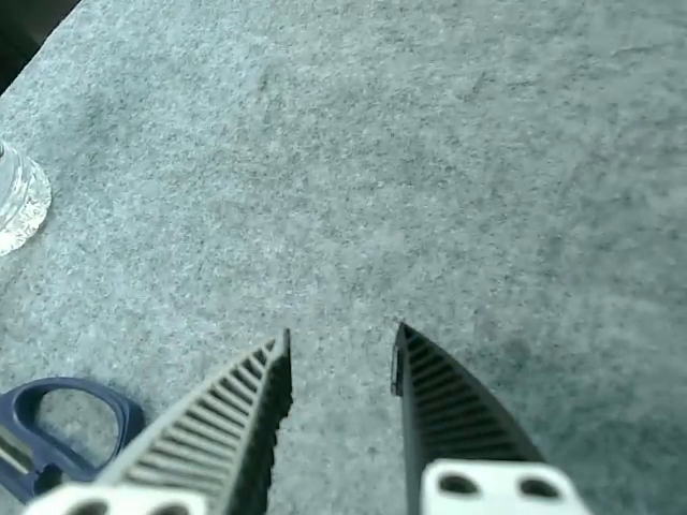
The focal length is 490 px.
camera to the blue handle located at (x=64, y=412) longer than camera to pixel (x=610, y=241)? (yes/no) yes
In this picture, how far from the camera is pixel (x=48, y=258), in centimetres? approximately 25.2 centimetres
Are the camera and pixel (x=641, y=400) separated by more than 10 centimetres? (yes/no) yes
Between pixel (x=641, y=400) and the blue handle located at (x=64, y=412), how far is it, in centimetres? approximately 21.9 centimetres
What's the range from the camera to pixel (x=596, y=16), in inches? approximately 7.7 inches
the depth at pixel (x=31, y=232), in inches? approximately 10.4 inches
